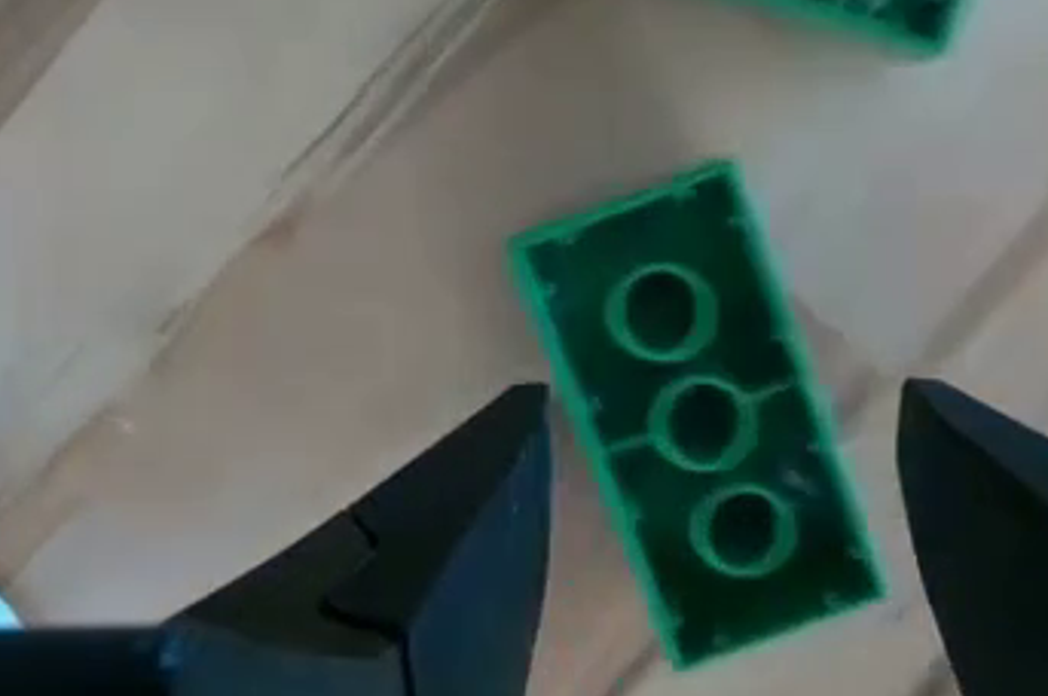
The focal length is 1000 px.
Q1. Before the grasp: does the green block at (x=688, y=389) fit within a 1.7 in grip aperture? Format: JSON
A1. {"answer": true}

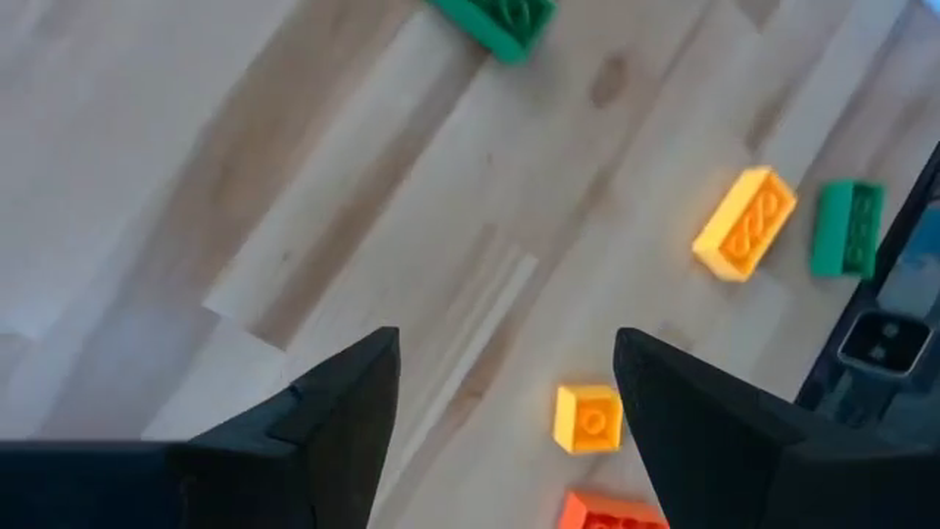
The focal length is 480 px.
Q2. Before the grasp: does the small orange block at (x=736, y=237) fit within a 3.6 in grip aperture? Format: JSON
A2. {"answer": true}

